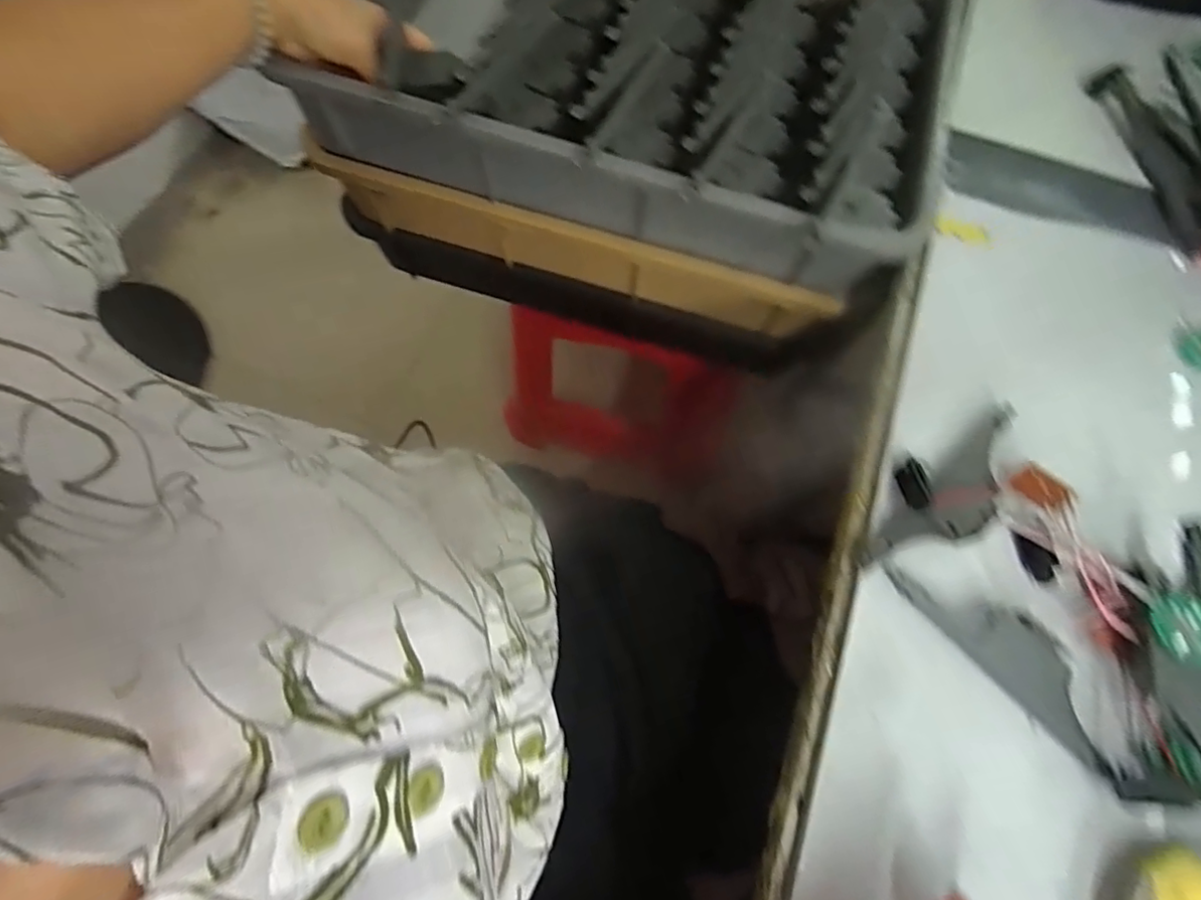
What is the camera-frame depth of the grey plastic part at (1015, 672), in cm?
30.8
